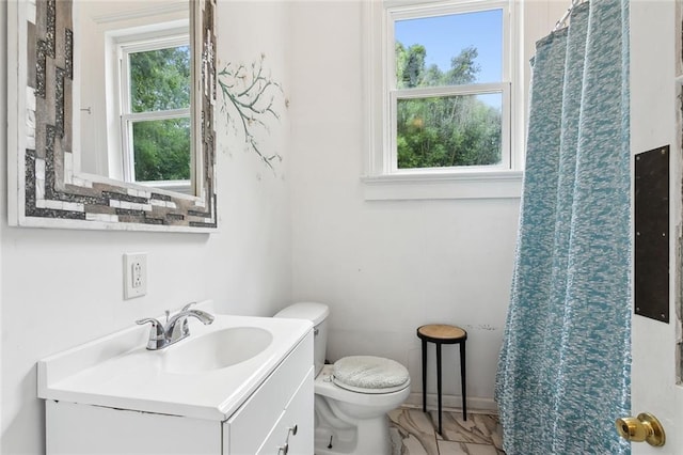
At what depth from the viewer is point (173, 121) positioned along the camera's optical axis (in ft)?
3.51

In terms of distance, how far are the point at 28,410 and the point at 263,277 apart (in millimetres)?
1091

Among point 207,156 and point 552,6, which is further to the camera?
point 552,6

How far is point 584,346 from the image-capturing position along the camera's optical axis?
1.04 m

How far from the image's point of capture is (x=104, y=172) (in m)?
0.82

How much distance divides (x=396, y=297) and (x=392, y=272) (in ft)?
0.49

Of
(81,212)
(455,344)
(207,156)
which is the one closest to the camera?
(81,212)

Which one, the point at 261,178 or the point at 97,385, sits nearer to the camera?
the point at 97,385

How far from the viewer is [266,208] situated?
5.81 ft

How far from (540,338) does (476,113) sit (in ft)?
4.23

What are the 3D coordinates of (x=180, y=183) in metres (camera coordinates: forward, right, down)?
(1.09, -0.52, -0.14)

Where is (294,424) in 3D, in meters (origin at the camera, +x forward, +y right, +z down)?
(0.92, -0.13, 0.54)

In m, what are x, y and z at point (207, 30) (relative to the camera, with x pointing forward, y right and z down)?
(1.19, -0.47, -0.69)

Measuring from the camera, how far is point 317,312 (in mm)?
1759

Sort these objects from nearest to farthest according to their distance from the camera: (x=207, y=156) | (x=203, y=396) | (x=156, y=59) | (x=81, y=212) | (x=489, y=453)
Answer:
(x=203, y=396) < (x=81, y=212) < (x=156, y=59) < (x=207, y=156) < (x=489, y=453)

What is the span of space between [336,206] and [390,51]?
1008 mm

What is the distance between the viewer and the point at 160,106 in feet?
3.34

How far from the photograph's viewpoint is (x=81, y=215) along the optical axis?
733mm

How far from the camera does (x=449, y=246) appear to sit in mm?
1968

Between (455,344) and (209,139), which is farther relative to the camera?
(455,344)

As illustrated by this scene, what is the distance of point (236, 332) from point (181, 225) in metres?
0.38

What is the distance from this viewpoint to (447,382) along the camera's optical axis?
77.6 inches

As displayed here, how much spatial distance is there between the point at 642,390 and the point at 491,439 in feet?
4.75
